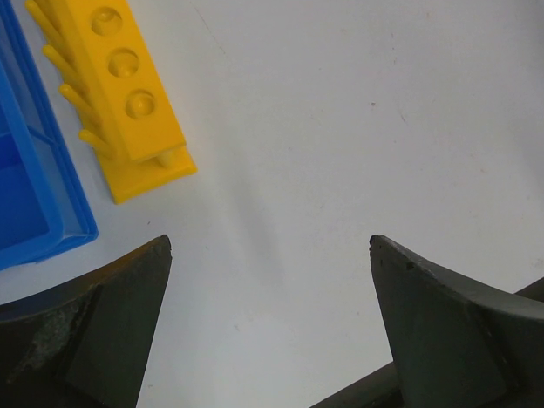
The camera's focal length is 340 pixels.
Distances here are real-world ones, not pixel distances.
distance the point at (337, 256) to the point at (170, 65):
247 millimeters
the point at (281, 180) z distance from camera:
334 millimeters
range to the point at (337, 256):
335 millimeters
sensor-to-point at (401, 173) distance:
357 millimeters
which nearer the point at (217, 336) vs the point at (443, 100):
The point at (217, 336)
the point at (385, 300) distance from lens:
129 millimeters
